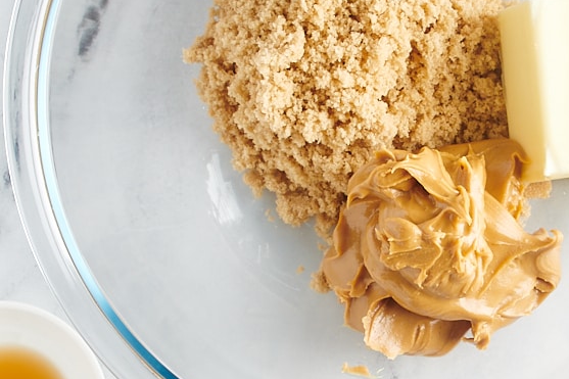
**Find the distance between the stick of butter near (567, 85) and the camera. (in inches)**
20.0 inches or so.

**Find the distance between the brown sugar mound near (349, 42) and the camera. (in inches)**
19.6 inches or so.

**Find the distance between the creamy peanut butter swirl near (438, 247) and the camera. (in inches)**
18.9 inches or so.

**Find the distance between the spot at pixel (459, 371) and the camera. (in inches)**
21.5 inches or so.

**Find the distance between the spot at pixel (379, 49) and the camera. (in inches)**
19.5 inches or so.

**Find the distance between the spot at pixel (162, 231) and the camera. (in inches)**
21.5 inches or so.

